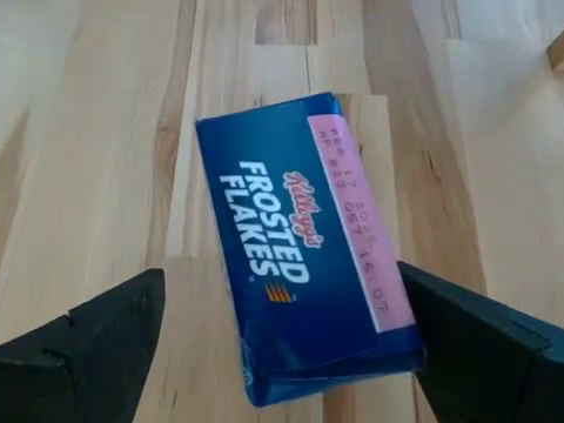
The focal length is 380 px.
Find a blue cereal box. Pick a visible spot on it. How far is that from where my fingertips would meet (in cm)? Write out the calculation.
Where the fingertips would meet: at (276, 276), depth ≈ 10.9 cm
Blue cereal box: at (329, 333), depth ≈ 8.3 cm
Forward = object depth - fingertip depth = 8.3 - 10.9 = -2.6 cm
Right of the fingertips ≈ 0.9 cm
Down from the fingertips ≈ 0.8 cm
Total distance = sqrt(forward^2 + right^2 + down^2) = sqrt((-2.6)^2 + 0.9^2 + 0.8^2) = 2.9 cm
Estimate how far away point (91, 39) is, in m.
0.27
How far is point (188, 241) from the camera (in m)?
0.22
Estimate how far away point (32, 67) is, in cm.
26.6
